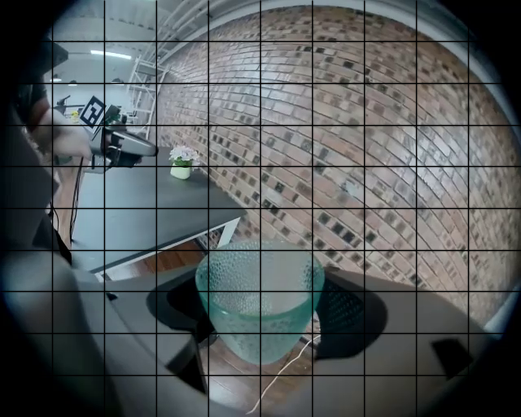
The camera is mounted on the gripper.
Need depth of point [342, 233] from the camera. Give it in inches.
19.2

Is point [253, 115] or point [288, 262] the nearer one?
point [288, 262]

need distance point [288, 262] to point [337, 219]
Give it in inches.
20.3

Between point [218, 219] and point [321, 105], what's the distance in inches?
28.0

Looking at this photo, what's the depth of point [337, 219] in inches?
19.3

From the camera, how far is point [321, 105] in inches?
16.7

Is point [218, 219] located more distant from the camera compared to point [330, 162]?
Yes

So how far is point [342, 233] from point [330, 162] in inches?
12.2

